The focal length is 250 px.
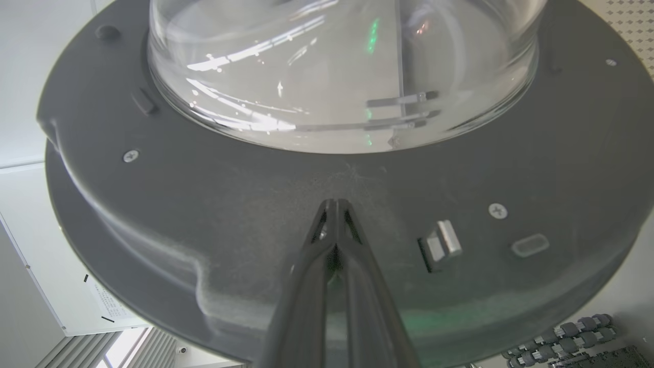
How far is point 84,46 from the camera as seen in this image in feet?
0.64

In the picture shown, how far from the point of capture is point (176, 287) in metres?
0.12

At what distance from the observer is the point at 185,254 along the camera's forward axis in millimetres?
114

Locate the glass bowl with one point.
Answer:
(342, 66)

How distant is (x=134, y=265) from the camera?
0.12m

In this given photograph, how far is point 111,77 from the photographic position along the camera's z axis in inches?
7.05
